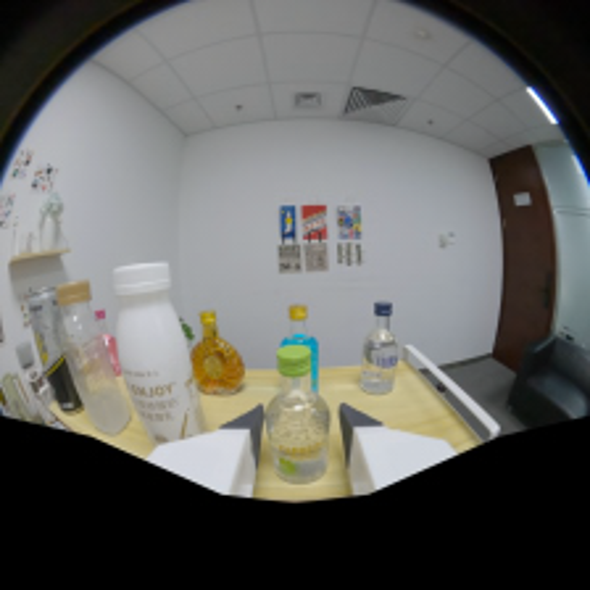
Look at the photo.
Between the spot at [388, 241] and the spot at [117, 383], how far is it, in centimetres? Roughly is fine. 204 cm
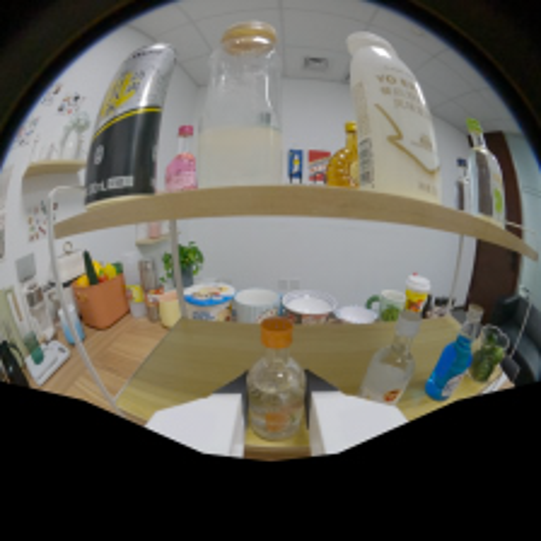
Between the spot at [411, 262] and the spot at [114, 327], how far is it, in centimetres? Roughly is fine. 241 cm
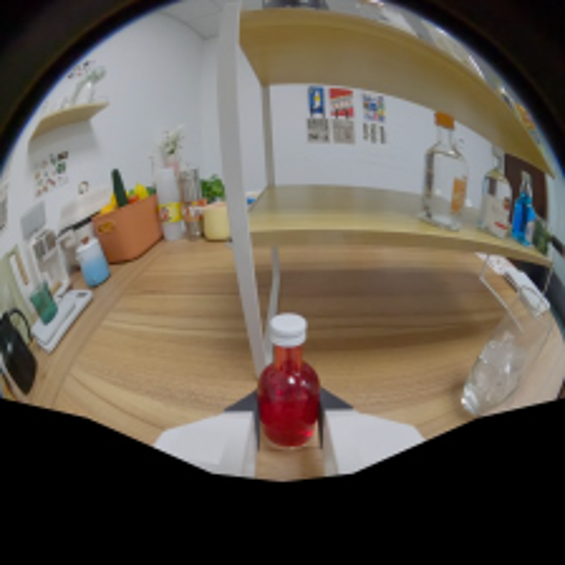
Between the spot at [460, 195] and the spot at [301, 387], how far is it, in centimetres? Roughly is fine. 17 cm
